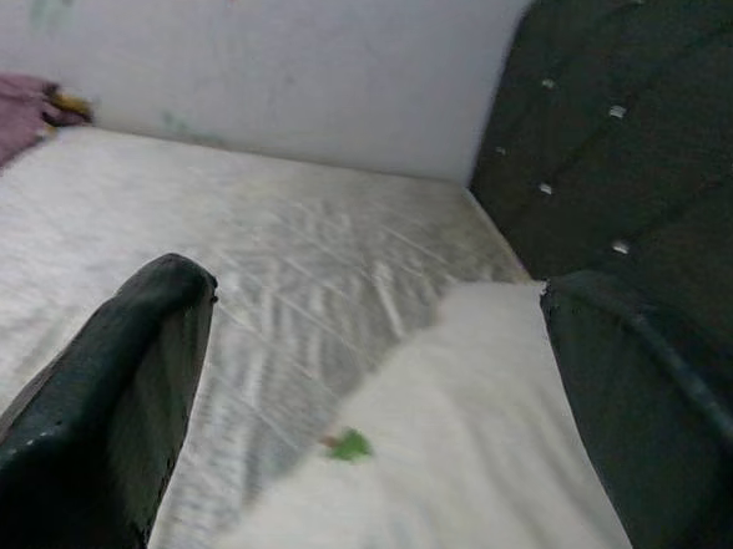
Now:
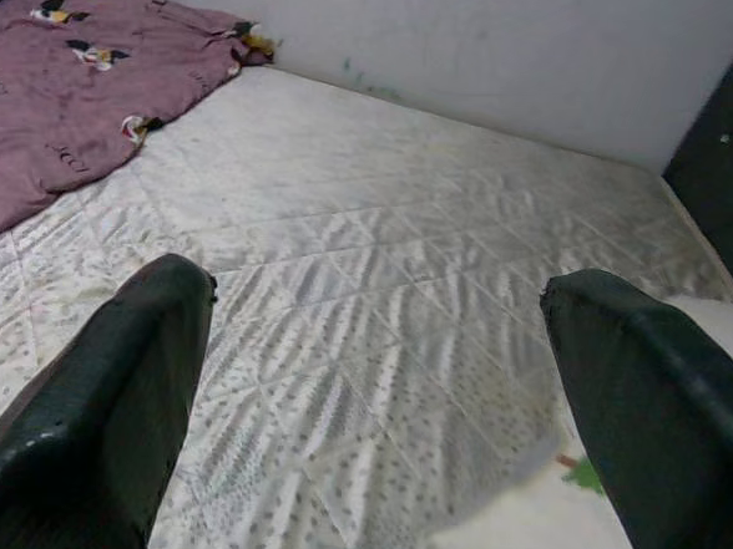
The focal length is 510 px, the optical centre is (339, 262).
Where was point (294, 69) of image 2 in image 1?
[115, 126]
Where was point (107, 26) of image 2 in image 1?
out of view
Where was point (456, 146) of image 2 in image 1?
[280, 182]
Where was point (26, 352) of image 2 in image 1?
out of view
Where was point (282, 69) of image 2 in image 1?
[101, 127]
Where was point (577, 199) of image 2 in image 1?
[391, 216]
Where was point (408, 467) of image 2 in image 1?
[207, 486]
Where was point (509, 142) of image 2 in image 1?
[331, 173]
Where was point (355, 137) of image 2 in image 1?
[177, 184]
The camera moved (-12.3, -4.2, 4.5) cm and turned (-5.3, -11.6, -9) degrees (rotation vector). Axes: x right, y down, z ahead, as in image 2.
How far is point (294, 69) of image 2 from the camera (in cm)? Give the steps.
Same point in image 1: (115, 126)
Lens distortion: small
Without the rotation = (115, 126) rotated by (5.3, 11.6, 9) degrees = (251, 59)
Shift in x = 251 - 294 = -43 px
Pixels from centre = 251 - 339 = -88 px
Depth = (focal length * move right - pixels from centre * move ahead) / shift = (510 * (-12.3) - (-88) * 4.5) / (-43) = (-6273 - (-396)) / (-43) = -5877 / (-43) = 136.7 cm
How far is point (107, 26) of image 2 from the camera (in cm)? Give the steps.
Same point in image 1: out of view, so can't triangulate
Depth: about 120.9 cm
